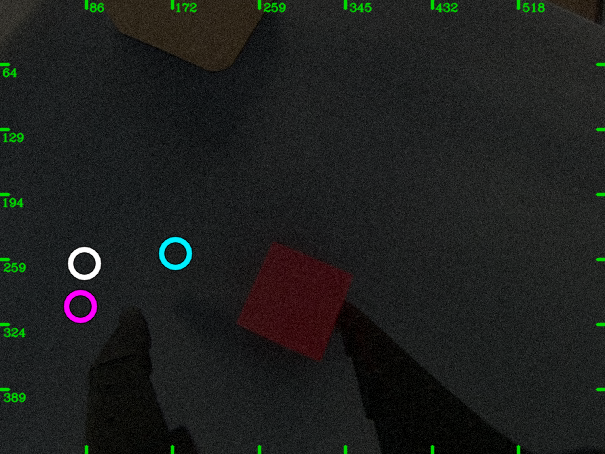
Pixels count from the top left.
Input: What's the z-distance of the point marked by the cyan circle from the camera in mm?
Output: about 149 millimetres
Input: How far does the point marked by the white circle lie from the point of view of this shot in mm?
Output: about 145 millimetres
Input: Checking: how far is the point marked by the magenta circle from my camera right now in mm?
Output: about 142 millimetres
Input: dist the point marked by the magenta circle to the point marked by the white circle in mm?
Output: about 24 millimetres
